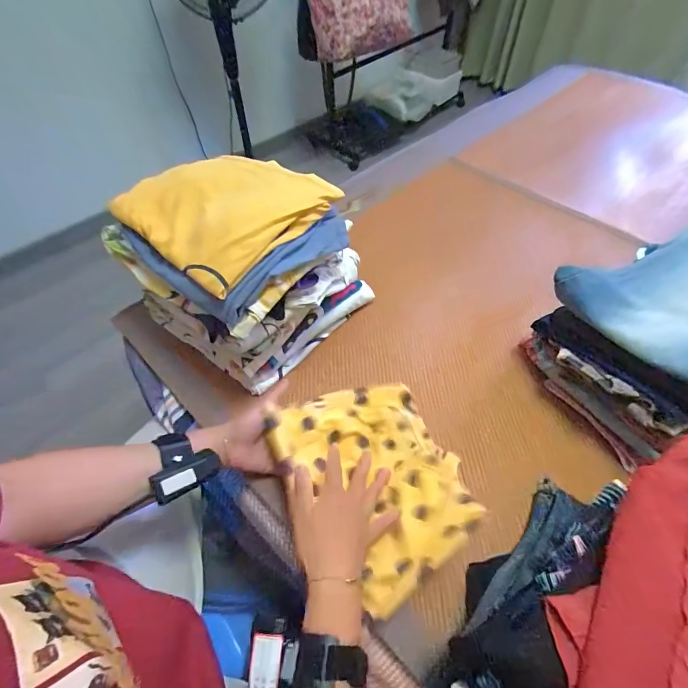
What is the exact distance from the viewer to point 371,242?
0.92 m

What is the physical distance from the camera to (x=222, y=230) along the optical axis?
1.625ft

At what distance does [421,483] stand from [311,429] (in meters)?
0.17

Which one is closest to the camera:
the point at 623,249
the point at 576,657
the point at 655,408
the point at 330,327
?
the point at 576,657

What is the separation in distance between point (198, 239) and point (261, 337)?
0.15 metres

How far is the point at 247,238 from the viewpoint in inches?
18.83

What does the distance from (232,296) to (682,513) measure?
1.634 ft

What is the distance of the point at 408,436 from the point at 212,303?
32.6 centimetres

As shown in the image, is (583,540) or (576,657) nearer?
(576,657)

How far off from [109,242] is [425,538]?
59.1 centimetres

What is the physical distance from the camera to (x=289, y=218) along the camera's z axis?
19.45 inches

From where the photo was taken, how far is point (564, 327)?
0.59m

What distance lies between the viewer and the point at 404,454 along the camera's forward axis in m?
0.55

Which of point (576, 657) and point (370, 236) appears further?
point (370, 236)

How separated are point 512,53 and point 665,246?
88.56 inches

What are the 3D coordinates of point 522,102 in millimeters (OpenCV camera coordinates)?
(543, -737, 1180)

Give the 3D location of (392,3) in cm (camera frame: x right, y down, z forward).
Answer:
(15.5, -109.2, 124.3)

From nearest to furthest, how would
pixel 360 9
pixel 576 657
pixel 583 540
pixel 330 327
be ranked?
pixel 576 657 → pixel 583 540 → pixel 330 327 → pixel 360 9

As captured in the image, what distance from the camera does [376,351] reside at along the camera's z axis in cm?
72.8

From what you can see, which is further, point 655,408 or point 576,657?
point 655,408

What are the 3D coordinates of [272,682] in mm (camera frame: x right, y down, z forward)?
(-57, 270, 309)

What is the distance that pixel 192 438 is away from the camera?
0.50m

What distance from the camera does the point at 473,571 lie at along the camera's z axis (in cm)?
46.9
